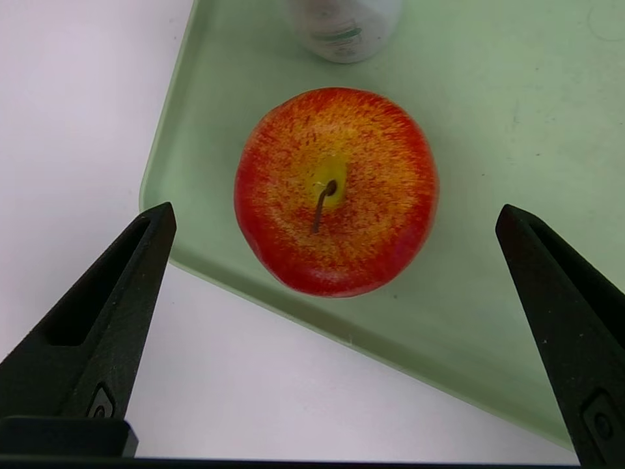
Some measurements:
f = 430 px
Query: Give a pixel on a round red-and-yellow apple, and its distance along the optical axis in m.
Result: [336, 191], 0.146 m
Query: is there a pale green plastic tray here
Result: yes
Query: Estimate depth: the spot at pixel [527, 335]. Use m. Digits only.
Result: 0.195
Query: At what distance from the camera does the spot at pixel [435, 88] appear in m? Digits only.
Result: 0.197
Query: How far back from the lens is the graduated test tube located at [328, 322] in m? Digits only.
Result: not found
